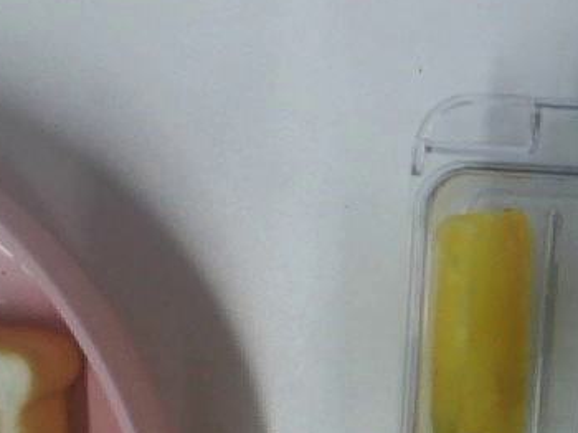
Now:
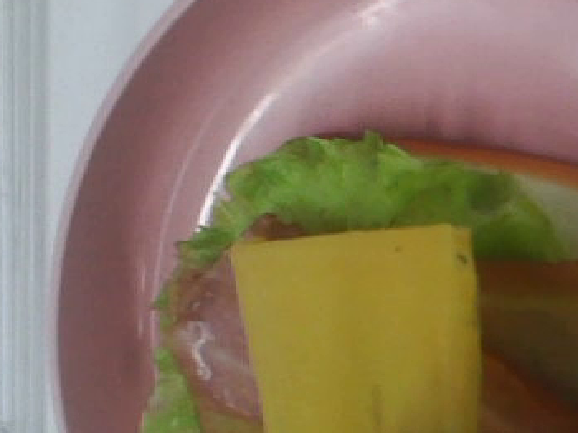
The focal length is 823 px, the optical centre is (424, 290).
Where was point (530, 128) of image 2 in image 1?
out of view
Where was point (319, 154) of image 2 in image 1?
out of view
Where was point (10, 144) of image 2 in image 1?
out of view
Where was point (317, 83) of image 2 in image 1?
out of view
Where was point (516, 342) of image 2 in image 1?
out of view
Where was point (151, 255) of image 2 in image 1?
out of view
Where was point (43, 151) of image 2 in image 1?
out of view
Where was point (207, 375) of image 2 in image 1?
out of view
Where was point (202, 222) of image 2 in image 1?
out of view
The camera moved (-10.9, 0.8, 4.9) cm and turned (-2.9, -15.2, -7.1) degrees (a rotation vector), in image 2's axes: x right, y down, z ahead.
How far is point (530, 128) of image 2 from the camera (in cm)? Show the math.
Match in image 1: out of view, so can't triangulate
Estimated depth ~ 18.2 cm
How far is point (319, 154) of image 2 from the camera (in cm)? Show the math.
Match in image 1: out of view, so can't triangulate
Estimated depth ~ 17.8 cm
